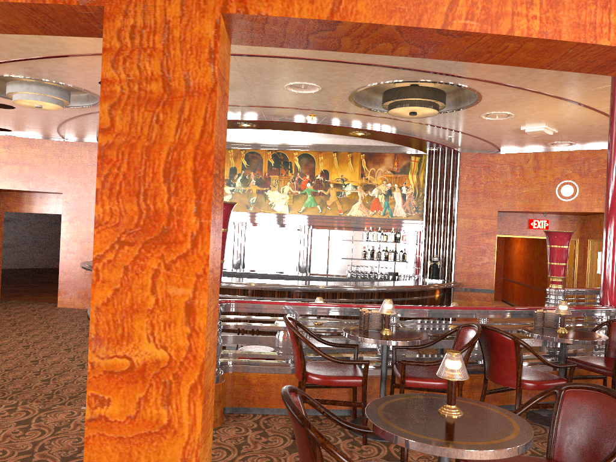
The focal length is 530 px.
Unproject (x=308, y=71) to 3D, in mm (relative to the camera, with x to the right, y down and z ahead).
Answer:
(10, -1833, 5872)

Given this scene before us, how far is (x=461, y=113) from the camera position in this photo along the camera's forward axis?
743cm

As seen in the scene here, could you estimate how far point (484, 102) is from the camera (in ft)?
22.3

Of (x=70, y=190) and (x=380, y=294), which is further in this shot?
(x=70, y=190)

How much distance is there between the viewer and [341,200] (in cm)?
1097

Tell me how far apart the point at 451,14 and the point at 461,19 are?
3 cm

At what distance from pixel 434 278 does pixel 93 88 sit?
6.80 m

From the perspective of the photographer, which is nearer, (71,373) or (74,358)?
(71,373)

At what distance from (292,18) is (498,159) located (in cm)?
953

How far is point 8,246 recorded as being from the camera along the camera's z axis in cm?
2043

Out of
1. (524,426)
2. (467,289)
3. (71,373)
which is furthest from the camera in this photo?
(467,289)

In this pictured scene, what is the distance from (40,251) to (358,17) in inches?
890

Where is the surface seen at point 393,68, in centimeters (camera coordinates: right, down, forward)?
(90, -179, 563)

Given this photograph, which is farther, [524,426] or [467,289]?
[467,289]

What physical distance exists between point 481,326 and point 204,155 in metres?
3.01

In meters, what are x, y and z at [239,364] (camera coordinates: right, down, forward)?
(-0.54, 0.99, 4.17)

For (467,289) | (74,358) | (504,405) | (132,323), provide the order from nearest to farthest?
(132,323) → (504,405) → (74,358) → (467,289)

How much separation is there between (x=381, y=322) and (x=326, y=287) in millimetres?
4181

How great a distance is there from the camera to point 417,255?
10784 millimetres

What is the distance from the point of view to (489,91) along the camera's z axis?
6.30m

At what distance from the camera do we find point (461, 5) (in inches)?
63.2

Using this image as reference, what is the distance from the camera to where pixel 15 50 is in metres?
5.64

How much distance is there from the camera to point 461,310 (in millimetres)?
4452
